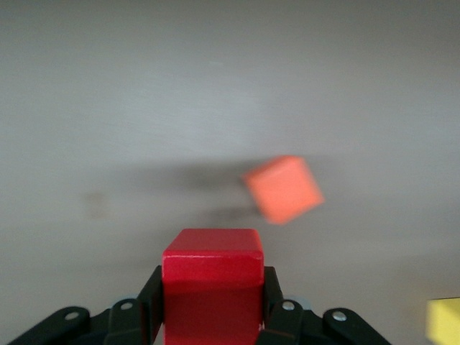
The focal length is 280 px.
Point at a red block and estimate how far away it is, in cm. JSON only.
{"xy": [213, 266], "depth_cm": 13.5}
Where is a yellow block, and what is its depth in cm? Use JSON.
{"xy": [443, 312], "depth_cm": 33.3}
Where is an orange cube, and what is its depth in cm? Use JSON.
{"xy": [284, 190], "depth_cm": 26.7}
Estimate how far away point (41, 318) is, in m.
0.305
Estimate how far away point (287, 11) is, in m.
0.293
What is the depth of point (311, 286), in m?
0.330
